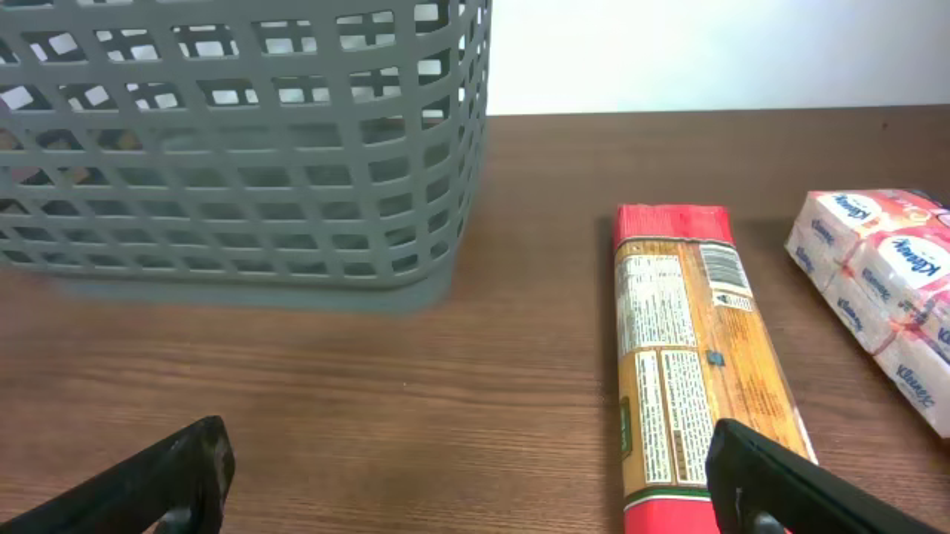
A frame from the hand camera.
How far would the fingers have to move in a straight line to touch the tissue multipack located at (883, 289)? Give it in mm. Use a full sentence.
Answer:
The tissue multipack located at (883, 289) lies roughly 294 mm from the fingertips.
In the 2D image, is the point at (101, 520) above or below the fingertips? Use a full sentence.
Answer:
The point at (101, 520) appears below the fingertips in the 2D image.
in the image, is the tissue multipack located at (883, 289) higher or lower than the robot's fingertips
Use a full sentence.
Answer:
In the image, the tissue multipack located at (883, 289) appears higher than the robot's fingertips.
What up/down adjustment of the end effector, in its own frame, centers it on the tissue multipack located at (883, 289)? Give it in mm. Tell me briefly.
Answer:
Go 54 mm down.
